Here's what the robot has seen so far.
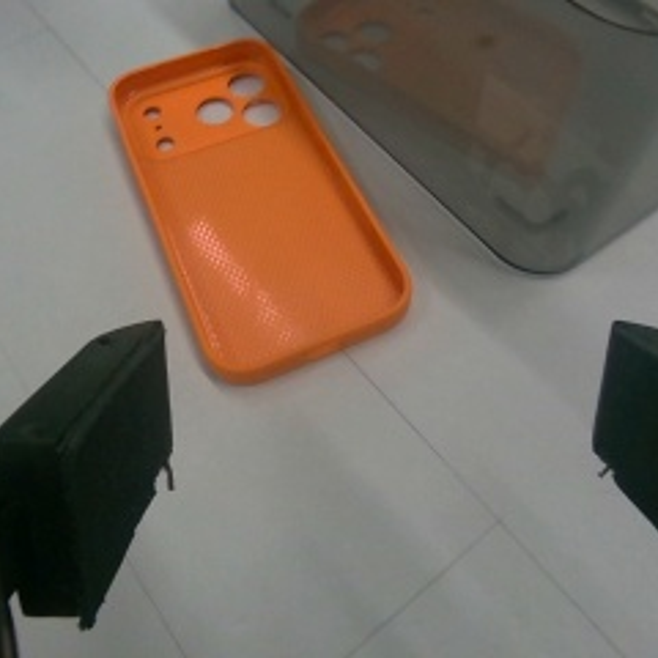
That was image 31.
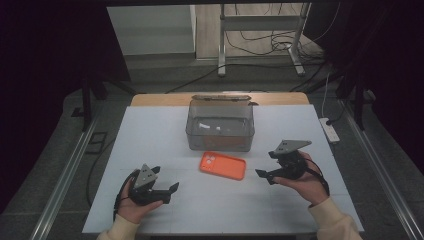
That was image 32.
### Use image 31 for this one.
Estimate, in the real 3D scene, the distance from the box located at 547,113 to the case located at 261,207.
I'd say 11.0 centimeters.

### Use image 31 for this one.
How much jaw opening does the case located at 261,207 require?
I'd estimate 7.6 centimeters.

